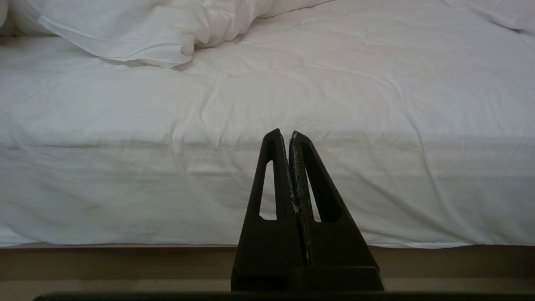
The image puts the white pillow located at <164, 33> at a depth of 0.498 m.
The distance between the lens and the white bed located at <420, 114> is 0.403 m.
